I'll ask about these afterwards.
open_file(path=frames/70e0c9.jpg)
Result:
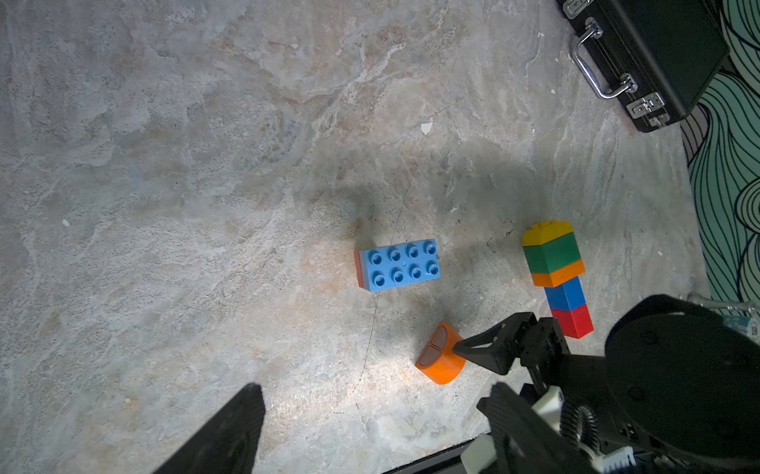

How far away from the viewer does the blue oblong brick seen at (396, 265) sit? 217 mm
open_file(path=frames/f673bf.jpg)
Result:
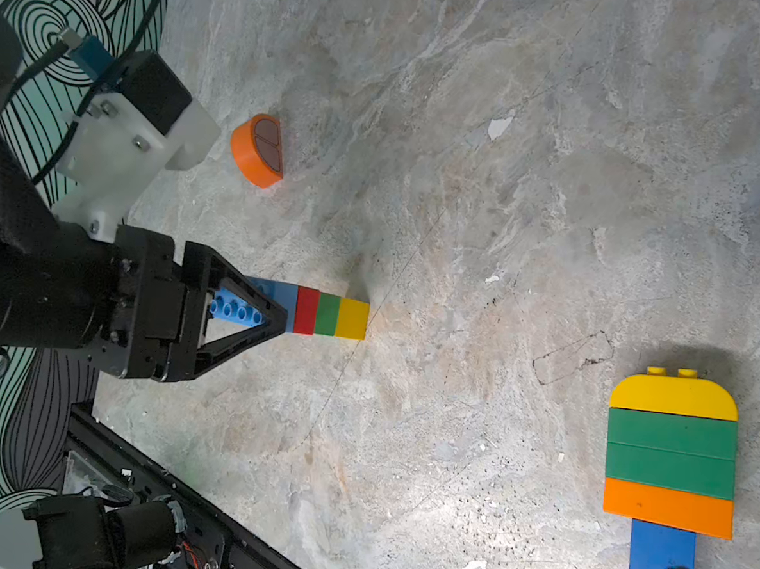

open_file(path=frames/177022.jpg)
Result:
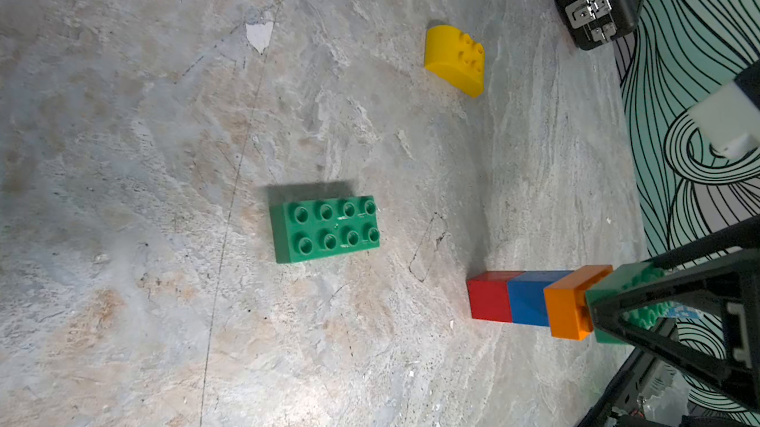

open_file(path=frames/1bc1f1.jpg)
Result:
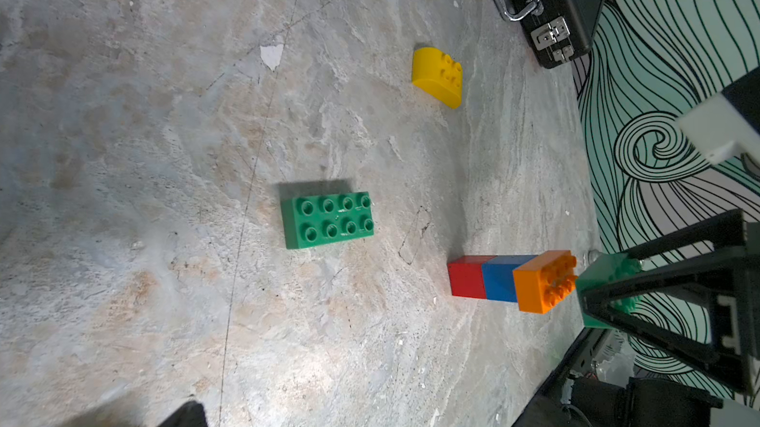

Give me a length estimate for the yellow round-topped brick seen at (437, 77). 57 mm
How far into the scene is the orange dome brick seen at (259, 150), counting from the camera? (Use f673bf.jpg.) 439 mm
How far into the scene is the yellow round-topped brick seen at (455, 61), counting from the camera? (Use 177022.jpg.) 309 mm
